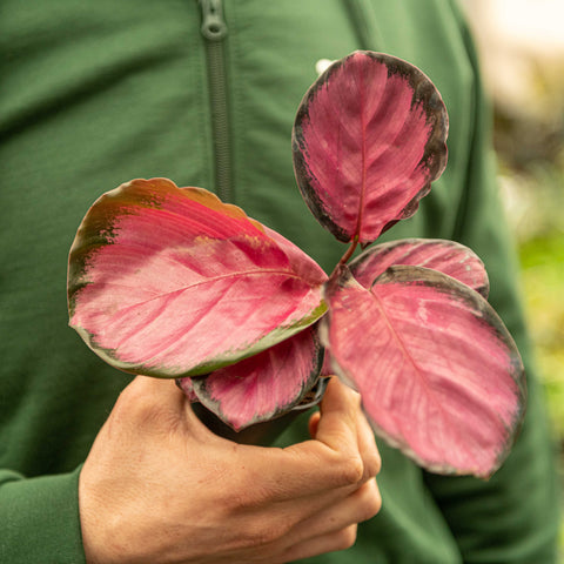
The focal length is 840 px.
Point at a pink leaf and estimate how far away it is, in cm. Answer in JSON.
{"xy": [183, 282], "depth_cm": 27.9}
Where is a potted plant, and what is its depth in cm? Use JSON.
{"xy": [301, 313], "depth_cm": 27.3}
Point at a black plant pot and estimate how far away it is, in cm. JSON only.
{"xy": [266, 427], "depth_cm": 34.3}
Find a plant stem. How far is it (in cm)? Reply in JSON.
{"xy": [346, 256], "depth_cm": 28.9}
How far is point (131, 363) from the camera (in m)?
0.27
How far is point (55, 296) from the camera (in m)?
0.45
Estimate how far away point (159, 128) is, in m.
0.46
